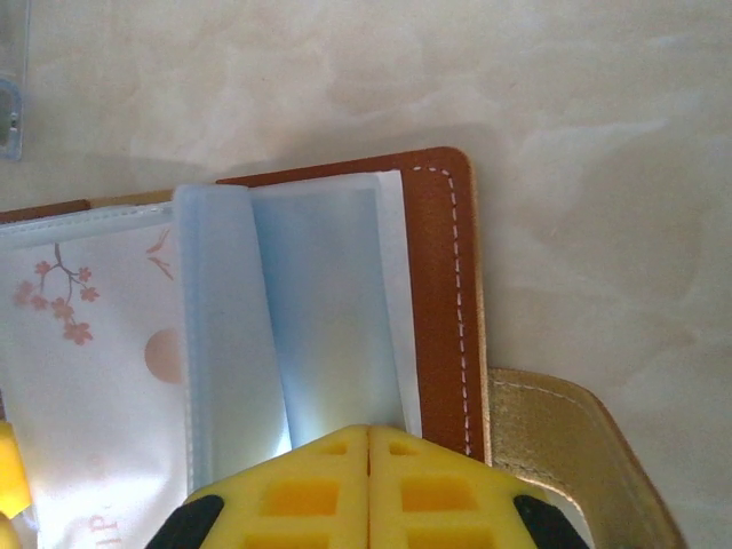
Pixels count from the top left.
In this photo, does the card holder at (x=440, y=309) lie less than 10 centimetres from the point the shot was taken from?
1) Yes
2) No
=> 1
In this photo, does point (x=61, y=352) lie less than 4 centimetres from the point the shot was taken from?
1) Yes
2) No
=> 2
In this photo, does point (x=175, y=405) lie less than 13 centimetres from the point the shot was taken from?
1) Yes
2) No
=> 1
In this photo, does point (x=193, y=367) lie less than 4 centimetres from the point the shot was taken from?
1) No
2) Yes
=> 1
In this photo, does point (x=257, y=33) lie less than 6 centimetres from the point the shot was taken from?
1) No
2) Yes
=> 1
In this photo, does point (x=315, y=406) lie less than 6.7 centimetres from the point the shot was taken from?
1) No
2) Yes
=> 1
